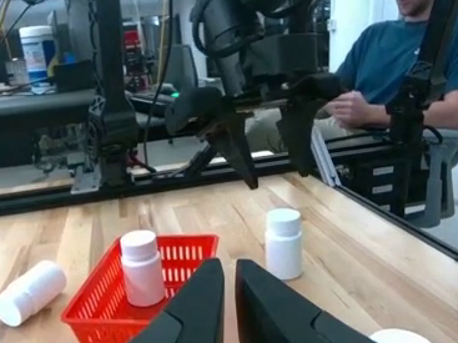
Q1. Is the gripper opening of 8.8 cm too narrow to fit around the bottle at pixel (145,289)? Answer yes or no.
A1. no

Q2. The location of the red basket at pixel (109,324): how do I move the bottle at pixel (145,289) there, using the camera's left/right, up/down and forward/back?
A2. left: 2.1 cm / down: 1.4 cm / back: 7.2 cm

